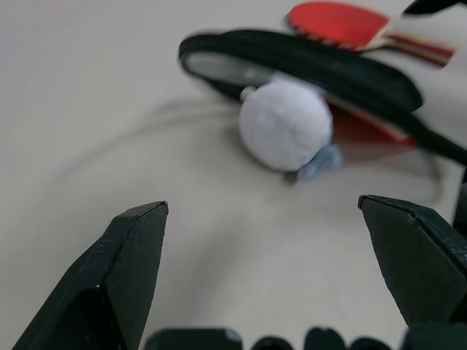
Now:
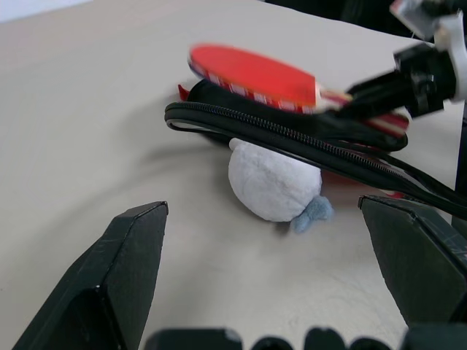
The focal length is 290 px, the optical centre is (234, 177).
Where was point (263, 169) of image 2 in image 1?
[274, 116]
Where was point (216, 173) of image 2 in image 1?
[226, 125]
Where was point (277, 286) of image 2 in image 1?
[283, 231]
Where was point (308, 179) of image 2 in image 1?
[318, 127]
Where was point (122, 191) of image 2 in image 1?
[134, 140]
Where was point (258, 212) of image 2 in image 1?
[267, 161]
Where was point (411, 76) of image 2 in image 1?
moved
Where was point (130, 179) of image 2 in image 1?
[142, 129]
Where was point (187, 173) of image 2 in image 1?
[197, 124]
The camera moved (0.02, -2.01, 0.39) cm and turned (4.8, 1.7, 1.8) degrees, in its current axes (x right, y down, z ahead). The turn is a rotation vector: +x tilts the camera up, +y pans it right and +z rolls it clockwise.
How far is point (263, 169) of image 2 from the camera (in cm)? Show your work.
Match in image 1: (274, 116)
Lens distortion: small
Corrected for the turn = (274, 116) rotated by (-4.8, -1.7, -1.8) degrees = (263, 140)
Shift in y = 140 - 169 = -29 px
Pixels from centre = 140 - 177 = -37 px
Depth = (focal length · move down - pixels from centre · move ahead) / shift = (290 · (-2.01) - (-37) · 0.39) / (-29) = (-582.9 - (-14.43)) / (-29) = -568.47 / (-29) = 19.6 cm
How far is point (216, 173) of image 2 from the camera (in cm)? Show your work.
Match in image 1: (226, 125)
Lens distortion: small
Corrected for the turn = (226, 125) rotated by (-4.8, -1.7, -1.8) degrees = (216, 150)
Shift in y = 150 - 173 = -23 px
Pixels from centre = 150 - 177 = -27 px
Depth = (focal length · move down - pixels from centre · move ahead) / shift = (290 · (-2.01) - (-27) · 0.39) / (-23) = (-582.9 - (-10.53)) / (-23) = -572.37 / (-23) = 24.9 cm
